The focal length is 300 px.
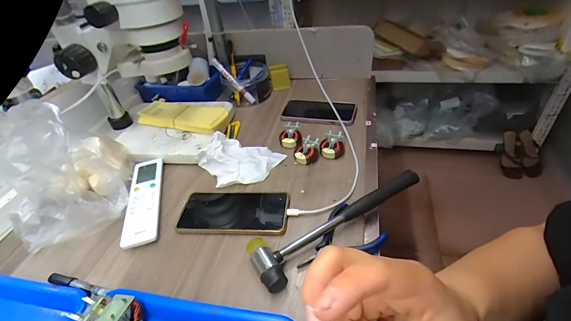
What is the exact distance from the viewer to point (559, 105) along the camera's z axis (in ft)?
4.116

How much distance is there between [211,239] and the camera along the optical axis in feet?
1.418

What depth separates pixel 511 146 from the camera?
1.396 m

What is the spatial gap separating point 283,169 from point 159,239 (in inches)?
8.84

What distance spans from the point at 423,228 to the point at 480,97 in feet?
2.268

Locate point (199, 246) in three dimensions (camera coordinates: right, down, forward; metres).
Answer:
(-0.122, 0.122, 0.425)

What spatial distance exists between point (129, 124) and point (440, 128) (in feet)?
4.405

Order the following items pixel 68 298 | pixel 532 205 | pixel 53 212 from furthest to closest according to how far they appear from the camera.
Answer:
1. pixel 532 205
2. pixel 53 212
3. pixel 68 298

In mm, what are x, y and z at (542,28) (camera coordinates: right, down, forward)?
(1062, -545, 1212)

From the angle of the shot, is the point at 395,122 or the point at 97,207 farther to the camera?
the point at 395,122

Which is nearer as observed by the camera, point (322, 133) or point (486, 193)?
point (322, 133)

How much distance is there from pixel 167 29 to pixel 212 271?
388 millimetres

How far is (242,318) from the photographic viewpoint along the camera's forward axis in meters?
0.315

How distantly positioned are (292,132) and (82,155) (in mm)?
337

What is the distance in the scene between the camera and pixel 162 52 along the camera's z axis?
50.9cm

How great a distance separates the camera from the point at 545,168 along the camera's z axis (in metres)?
1.332

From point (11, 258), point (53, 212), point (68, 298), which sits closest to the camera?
point (68, 298)

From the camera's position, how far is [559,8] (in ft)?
3.855

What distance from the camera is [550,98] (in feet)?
4.152

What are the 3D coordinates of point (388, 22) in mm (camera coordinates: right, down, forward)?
(477, -641, 1380)

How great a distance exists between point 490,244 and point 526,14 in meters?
1.358

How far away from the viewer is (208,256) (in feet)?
1.346

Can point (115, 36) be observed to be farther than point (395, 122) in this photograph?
No
